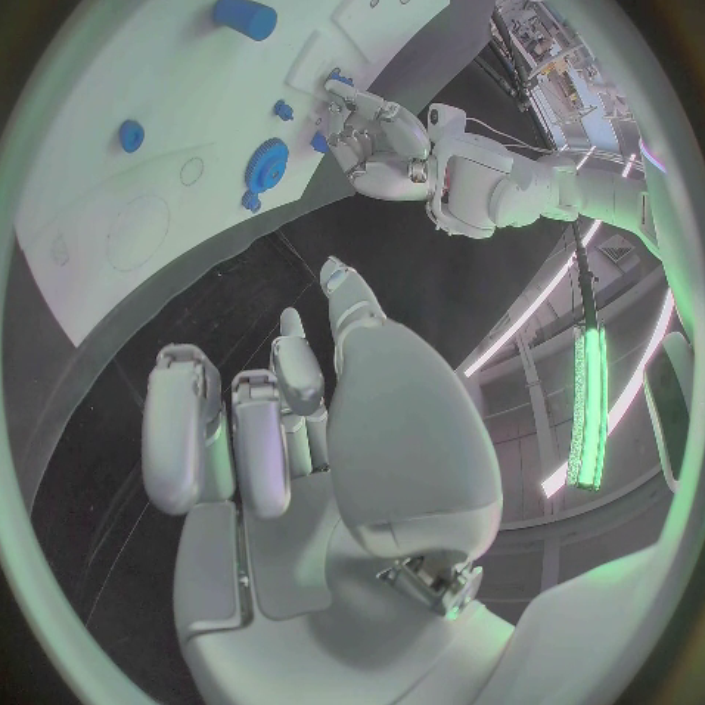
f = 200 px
(1) Does the camera see the spot at (508, 378) at a greater distance than the spot at (378, 255)? Return a boolean.
Solution: true
(2) How far is the spot at (505, 307) from me, looking through this camera, in centimetres? Round it. Tell me briefly.
Solution: Somewhere near 108 centimetres.
(3) What's the depth of the spot at (466, 345) in this frame, in centimetres? Round it. Tell me briefly.
Solution: Close to 120 centimetres.
(4) Camera distance of the spot at (249, 173), in centimetres? Round it. Tell me briefly.
Solution: That's 17 centimetres.
